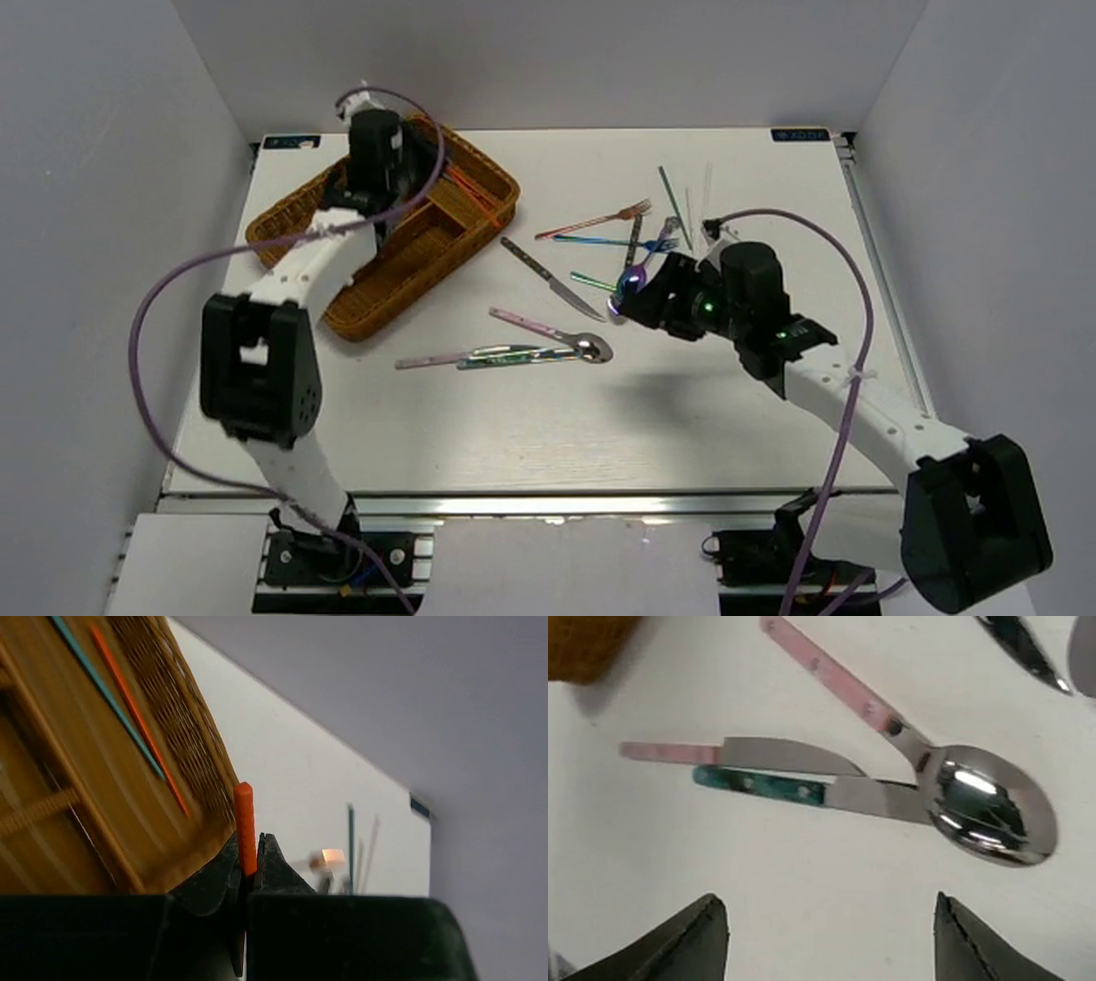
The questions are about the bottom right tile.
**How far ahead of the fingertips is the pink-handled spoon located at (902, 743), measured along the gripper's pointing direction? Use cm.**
14.5

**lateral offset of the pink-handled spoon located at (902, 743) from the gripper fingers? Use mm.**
26 right

